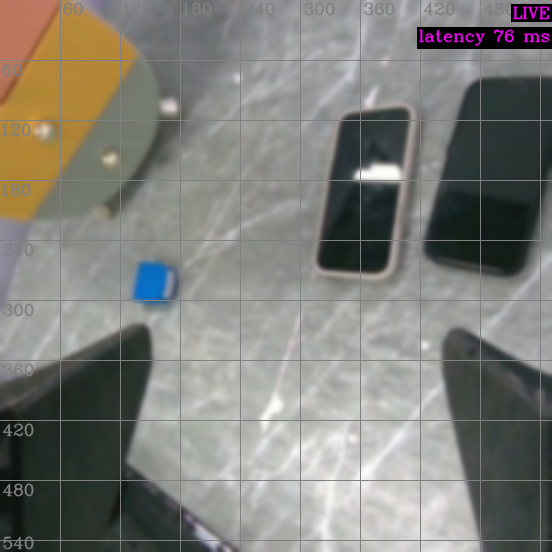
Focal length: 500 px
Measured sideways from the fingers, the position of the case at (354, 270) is 3.7 cm to the right.
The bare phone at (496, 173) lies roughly 27.7 cm from the fingertips.
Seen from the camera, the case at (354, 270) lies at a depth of 41.5 cm.
